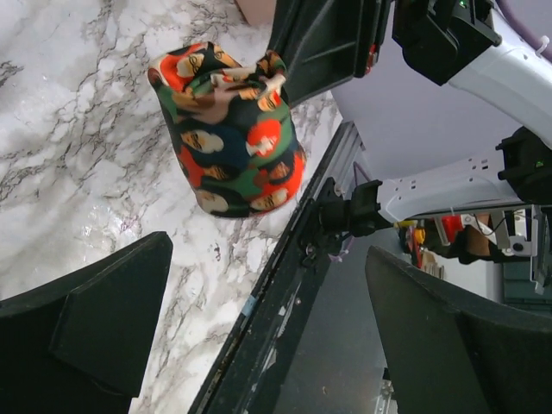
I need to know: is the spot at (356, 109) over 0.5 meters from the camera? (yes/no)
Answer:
Yes
